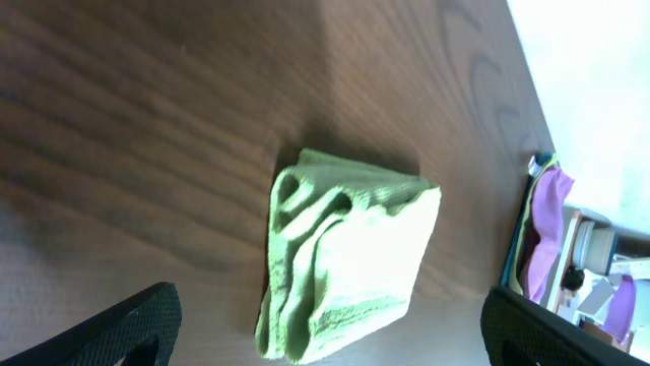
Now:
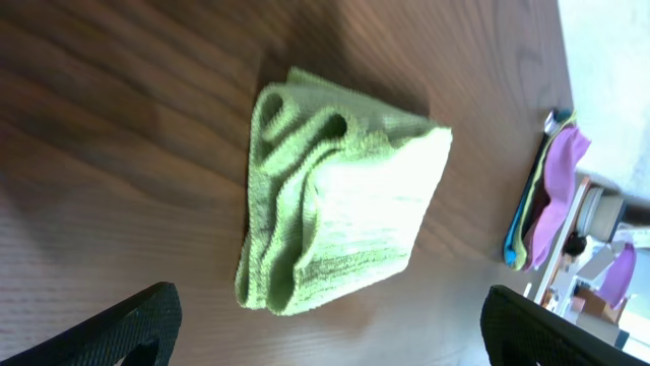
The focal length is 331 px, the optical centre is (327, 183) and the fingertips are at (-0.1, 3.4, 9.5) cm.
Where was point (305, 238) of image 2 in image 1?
[317, 293]
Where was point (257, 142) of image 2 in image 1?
[275, 212]
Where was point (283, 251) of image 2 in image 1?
[298, 305]
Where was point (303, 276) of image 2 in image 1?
[316, 327]
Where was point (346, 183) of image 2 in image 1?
[351, 243]
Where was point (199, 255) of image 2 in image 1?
[226, 312]
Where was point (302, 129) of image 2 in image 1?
[315, 204]
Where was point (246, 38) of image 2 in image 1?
[267, 130]
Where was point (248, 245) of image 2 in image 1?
[267, 301]
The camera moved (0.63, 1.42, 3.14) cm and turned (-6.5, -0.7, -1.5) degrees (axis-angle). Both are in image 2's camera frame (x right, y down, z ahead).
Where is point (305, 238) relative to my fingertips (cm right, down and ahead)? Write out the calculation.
Same point in image 1: (317, 293)
Lens distortion: small
Corrected for the turn = (317, 293) rotated by (6.5, 0.7, 1.5) degrees = (319, 252)
Disparity in x = 319 − 305 = 14 px
Pixels from centre = 319 − 327 = -8 px
Depth = (focal length × move right − pixels from centre × move ahead) ÷ disparity = (331 × 0.63 − (-8) × 3.14) ÷ 14 = (208.53 − (-25.12)) ÷ 14 = 233.65 ÷ 14 = 16.7 cm
Right of the camera = (x − centre x) × depth ÷ focal length = (305 − 327) × 16.7 ÷ 331 = -1.1 cm
Down from the camera = (y − centre y) × depth ÷ focal length = (238 − 183) × 16.7 ÷ 331 = 2.8 cm
From the fingertips = (right, down, depth) − fingertips = (-1.1, 2.8, 16.7) − (-0.1, 3.4, 9.5) = (-1.0, -0.6, 7.2) cm
Between the fingers? no
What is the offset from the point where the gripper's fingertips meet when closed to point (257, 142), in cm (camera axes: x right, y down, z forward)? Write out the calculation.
Same point in image 1: (275, 212)
Lens distortion: small
Corrected for the turn = (275, 212) rotated by (6.5, 0.7, 1.5) degrees = (279, 173)
Disparity in y = 173 − 142 = 31 px
Pixels from centre = 173 − 183 = -10 px
Depth = (focal length × move down − pixels from centre × move ahead) ÷ disparity = (331 × 1.42 − (-10) × 3.14) ÷ 31 = (470.02 − (-31.4)) ÷ 31 = 501.42 ÷ 31 = 16.2 cm
Right of the camera = (x − centre x) × depth ÷ focal length = (257 − 327) × 16.2 ÷ 331 = -3.4 cm
Down from the camera = (y − centre y) × depth ÷ focal length = (142 − 183) × 16.2 ÷ 331 = -2.0 cm
From the fingertips = (right, down, depth) − fingertips = (-3.4, -2.0, 16.2) − (-0.1, 3.4, 9.5) = (-3.3, -5.4, 6.7) cm
Between the fingers? no
